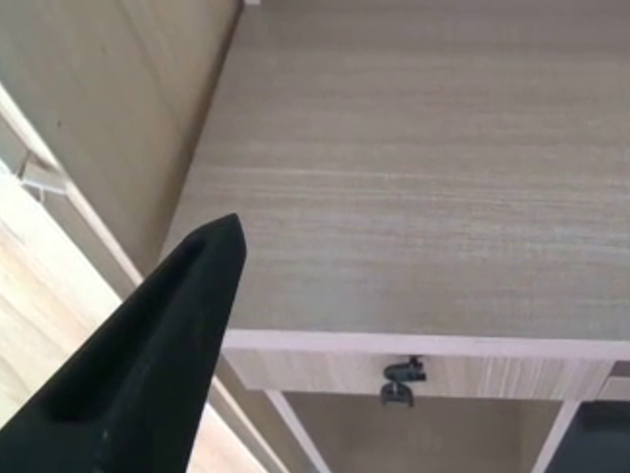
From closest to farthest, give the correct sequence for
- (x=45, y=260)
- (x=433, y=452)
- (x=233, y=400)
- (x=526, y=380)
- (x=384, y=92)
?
1. (x=45, y=260)
2. (x=526, y=380)
3. (x=384, y=92)
4. (x=233, y=400)
5. (x=433, y=452)

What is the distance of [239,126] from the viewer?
0.536 metres

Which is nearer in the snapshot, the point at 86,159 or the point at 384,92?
the point at 86,159

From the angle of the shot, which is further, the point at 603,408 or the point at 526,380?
the point at 603,408

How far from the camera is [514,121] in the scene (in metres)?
0.501

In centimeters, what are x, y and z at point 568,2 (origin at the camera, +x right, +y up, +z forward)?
(23.7, 21.9, 57.9)

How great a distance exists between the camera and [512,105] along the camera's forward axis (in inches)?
20.15

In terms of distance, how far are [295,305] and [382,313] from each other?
5.8cm

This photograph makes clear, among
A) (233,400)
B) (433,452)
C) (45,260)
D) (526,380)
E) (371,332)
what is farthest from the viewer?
(433,452)

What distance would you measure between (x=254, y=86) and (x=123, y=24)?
0.438 feet

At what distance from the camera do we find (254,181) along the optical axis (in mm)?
501

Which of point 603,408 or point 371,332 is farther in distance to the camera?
point 603,408

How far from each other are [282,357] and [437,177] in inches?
7.06

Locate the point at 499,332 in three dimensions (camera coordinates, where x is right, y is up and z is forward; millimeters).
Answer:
(118, -62, 397)

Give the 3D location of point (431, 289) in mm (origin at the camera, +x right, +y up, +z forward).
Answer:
(79, -37, 424)

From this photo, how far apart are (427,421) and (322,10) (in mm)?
643

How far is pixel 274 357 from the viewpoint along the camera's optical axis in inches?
19.60

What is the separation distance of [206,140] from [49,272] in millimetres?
150

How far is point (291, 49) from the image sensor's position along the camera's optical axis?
22.98 inches

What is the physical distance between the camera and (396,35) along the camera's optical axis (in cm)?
57.9

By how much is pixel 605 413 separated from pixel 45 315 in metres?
0.924

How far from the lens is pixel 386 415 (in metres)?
0.998

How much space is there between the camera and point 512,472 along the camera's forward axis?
3.013 ft
